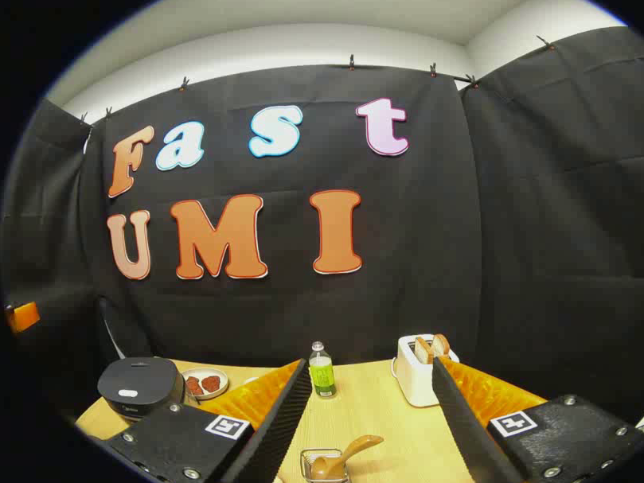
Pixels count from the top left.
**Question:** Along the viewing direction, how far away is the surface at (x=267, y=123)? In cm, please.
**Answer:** Approximately 85.8 cm.

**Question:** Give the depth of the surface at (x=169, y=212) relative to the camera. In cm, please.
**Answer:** Approximately 86.1 cm.

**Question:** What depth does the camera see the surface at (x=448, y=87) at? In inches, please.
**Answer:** Approximately 33.5 in.

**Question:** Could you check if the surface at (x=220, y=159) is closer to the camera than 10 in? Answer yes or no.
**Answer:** No.

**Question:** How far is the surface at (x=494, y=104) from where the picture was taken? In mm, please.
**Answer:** Approximately 712 mm.

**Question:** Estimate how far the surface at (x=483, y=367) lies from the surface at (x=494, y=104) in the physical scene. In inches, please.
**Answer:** Approximately 49.7 in.

